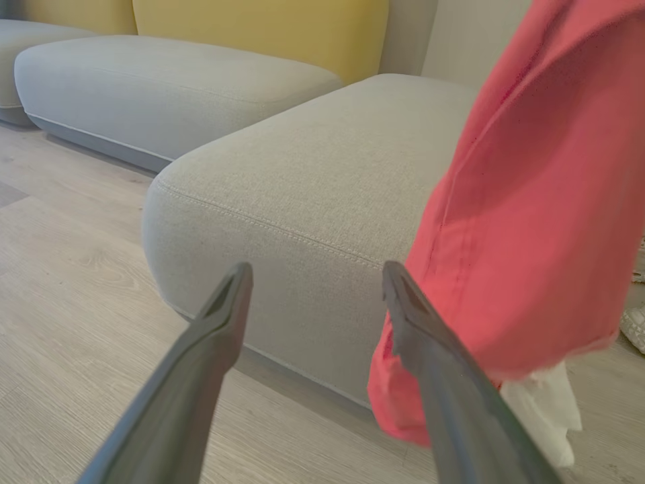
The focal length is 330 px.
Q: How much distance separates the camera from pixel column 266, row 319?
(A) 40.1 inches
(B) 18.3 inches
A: (B)
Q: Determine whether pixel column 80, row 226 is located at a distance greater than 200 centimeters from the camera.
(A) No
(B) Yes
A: (A)
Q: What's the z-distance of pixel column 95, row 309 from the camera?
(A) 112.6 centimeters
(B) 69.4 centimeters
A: (B)
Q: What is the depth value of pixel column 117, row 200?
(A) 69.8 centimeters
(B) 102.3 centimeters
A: (B)
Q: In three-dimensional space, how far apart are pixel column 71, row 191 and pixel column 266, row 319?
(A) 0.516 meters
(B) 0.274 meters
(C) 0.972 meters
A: (C)
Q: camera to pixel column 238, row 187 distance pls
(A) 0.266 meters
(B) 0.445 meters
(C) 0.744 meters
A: (B)
